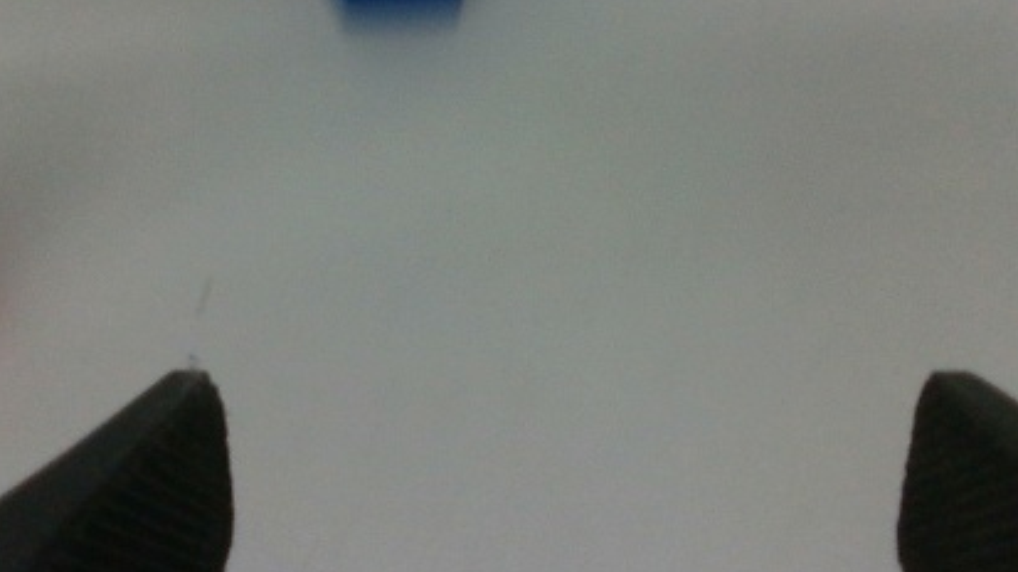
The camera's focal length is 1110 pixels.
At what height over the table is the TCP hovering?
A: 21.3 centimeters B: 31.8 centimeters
A
